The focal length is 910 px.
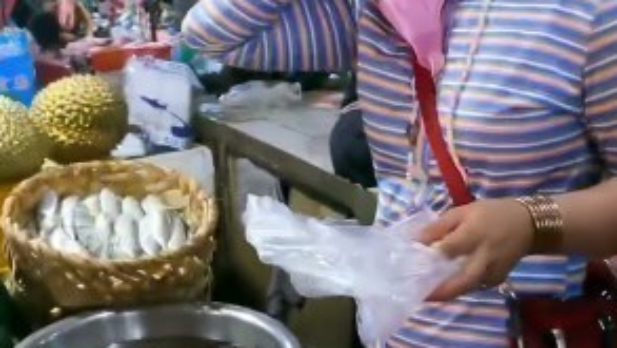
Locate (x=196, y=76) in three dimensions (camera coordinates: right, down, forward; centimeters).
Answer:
(-63, -54, 504)

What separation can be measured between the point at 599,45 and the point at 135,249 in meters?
1.59

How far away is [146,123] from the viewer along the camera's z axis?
14.7 feet

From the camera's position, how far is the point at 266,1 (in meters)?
1.78

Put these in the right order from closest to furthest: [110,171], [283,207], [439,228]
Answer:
[439,228]
[283,207]
[110,171]

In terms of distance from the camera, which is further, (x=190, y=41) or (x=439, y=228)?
(x=190, y=41)

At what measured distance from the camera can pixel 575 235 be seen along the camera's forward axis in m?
1.46

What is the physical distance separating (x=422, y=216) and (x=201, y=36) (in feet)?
2.08

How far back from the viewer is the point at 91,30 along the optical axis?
10.4 m

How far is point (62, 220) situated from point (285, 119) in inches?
58.5

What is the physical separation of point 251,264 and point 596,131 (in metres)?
2.42

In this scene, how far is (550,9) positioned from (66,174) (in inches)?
81.9

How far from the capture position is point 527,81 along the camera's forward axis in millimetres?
1508

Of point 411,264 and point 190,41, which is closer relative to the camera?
point 411,264

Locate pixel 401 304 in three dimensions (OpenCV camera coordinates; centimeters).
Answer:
(14, 20, 146)

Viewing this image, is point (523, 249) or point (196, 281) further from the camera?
point (196, 281)

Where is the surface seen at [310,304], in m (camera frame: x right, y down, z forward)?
(0.00, 0.47, 3.29)

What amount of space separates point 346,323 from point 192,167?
162cm

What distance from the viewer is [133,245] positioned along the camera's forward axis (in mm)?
2716

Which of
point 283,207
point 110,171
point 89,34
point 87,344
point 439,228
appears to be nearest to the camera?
point 439,228

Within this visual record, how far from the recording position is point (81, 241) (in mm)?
2764

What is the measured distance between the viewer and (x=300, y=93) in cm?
472

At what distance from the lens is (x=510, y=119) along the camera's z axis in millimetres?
1529
